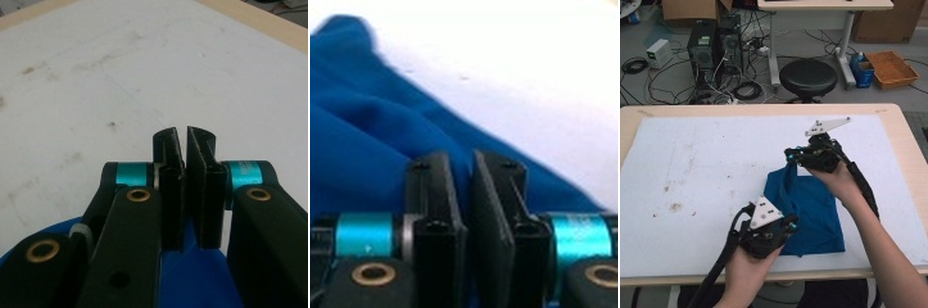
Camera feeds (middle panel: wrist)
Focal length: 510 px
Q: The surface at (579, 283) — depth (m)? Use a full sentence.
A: The distance between the lens and the surface at (579, 283) is 0.072m.
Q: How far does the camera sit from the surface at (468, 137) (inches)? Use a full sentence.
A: Measured from the camera, the surface at (468, 137) is 10.5in away.
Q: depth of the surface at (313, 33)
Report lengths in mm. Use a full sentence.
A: Along the camera's viewing axis, the surface at (313, 33) is 297mm out.
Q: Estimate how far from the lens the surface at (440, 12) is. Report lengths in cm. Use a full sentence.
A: From the lens, the surface at (440, 12) is about 35.7cm away.
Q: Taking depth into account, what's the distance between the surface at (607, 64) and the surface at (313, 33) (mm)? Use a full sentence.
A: Taking depth into account, the surface at (607, 64) and the surface at (313, 33) are 190mm apart.
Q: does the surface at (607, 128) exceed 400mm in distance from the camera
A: nope
